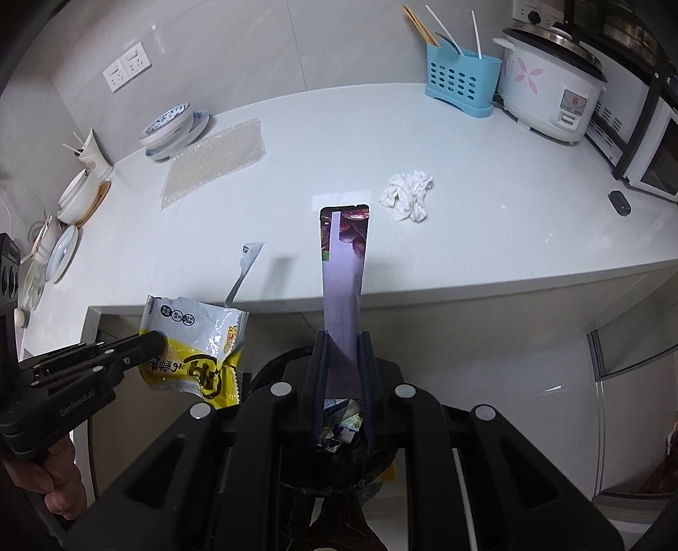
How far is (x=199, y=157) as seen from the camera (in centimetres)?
43.6

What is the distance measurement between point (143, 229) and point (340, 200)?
1.184 feet

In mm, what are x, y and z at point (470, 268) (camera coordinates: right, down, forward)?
(133, -9, 258)

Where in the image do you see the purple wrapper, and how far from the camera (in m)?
[342,271], 0.129 m

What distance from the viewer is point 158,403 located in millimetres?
478

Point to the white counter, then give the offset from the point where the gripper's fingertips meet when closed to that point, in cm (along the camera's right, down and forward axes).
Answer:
(487, 178), offset (20.5, -17.9, 19.1)

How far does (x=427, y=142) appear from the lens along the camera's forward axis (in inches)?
14.57

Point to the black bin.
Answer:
(339, 432)

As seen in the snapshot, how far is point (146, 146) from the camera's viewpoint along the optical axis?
0.428 metres

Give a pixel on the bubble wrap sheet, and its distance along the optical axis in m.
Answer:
(214, 159), 0.420 m

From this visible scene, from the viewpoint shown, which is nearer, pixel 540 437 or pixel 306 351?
pixel 306 351

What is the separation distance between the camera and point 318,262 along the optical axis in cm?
28.2

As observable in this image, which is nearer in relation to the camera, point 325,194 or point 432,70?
point 325,194

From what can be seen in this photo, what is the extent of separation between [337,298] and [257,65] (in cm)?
63.8

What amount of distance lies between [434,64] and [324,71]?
25.8 cm

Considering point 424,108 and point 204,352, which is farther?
point 424,108

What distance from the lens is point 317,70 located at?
47.8 centimetres

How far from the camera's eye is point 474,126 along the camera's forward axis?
0.392m

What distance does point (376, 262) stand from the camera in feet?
0.900

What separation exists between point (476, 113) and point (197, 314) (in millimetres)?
564

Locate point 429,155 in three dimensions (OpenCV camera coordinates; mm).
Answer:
(128, -184, 353)
